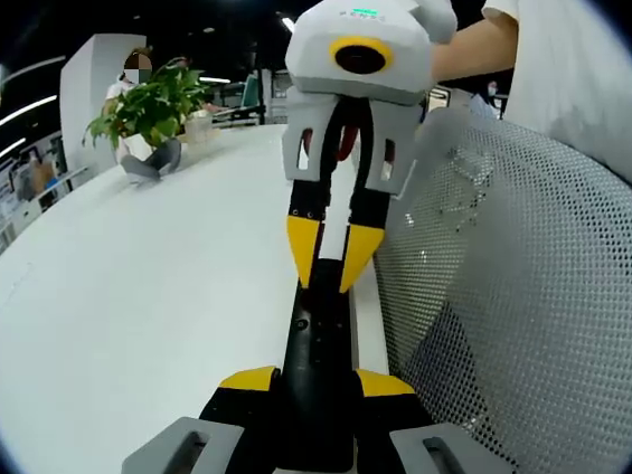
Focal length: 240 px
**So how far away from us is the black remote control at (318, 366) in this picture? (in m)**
0.113

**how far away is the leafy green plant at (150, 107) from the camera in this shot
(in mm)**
418

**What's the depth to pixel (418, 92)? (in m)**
0.107

